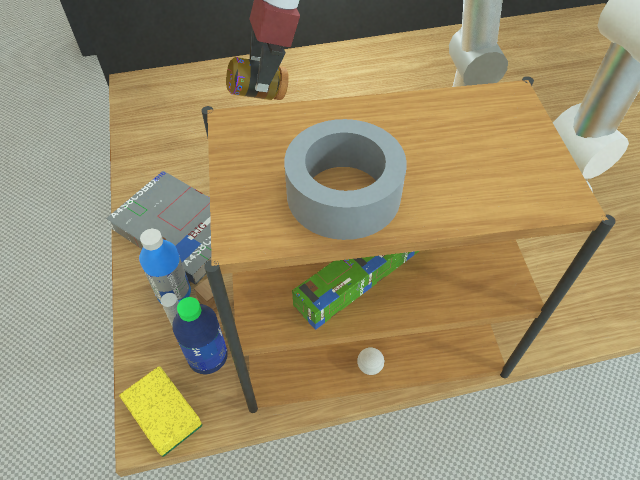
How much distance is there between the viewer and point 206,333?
75.9 centimetres

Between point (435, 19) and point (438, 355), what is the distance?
899mm

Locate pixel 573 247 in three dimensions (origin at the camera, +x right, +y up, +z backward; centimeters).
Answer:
(45.2, -1.3, -98.2)

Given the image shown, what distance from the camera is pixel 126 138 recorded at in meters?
1.15

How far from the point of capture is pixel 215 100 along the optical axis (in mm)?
1222

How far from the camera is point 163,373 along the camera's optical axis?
0.81 meters

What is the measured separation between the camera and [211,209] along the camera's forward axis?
545 mm

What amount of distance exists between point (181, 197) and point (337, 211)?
593mm

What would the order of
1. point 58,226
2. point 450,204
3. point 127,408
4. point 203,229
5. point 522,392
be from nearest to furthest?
point 450,204 → point 127,408 → point 203,229 → point 522,392 → point 58,226

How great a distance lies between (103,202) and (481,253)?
1.63m

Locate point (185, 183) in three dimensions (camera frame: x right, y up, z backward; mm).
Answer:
(-263, 110, -1075)

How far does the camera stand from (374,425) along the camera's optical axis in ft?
5.02

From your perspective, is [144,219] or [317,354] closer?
[317,354]

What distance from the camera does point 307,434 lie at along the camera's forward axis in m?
1.51

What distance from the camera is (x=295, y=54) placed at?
51.98 inches

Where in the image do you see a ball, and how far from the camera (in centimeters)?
(370, 361), 79.8 centimeters

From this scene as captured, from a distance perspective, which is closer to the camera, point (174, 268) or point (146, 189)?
point (174, 268)

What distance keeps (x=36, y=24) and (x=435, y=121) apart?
2.72 m

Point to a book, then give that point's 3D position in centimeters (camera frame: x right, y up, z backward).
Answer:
(170, 217), at (-26.8, 4.0, -98.6)
